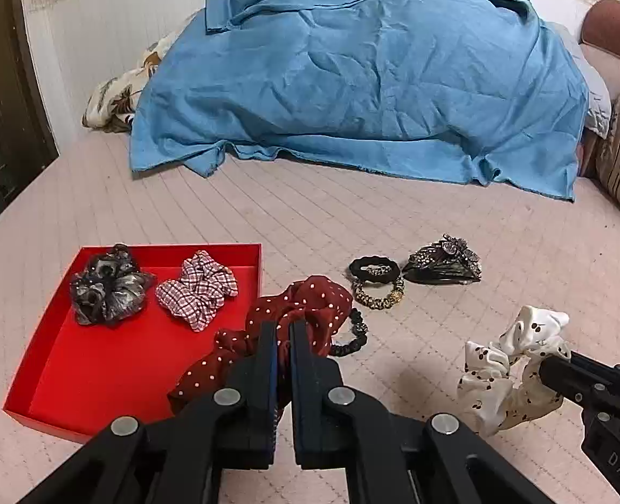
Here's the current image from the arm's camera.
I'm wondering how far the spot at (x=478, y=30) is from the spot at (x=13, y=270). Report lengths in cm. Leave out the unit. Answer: 92.6
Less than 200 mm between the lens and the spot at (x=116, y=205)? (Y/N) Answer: N
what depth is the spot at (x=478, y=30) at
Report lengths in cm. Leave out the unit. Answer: 48.2
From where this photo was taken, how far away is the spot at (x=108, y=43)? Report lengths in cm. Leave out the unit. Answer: 75.6
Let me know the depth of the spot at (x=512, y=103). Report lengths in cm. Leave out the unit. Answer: 51.8
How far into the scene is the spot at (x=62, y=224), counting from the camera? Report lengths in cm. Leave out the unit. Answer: 44.1
